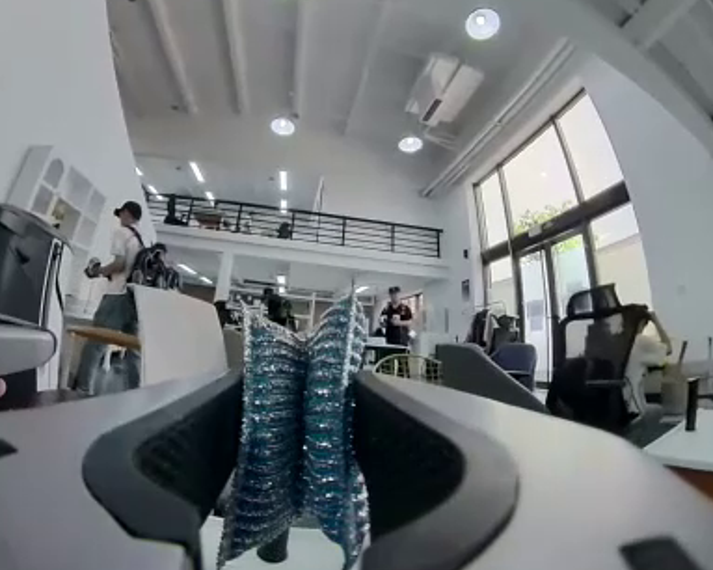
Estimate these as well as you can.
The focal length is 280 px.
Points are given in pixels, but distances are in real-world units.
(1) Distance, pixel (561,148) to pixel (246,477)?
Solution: Straight line: 531 cm.
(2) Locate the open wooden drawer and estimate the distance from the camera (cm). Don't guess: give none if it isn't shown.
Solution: none
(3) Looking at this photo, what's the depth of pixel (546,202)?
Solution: I'd estimate 413 cm.
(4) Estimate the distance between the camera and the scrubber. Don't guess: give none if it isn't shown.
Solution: Approximately 9 cm.
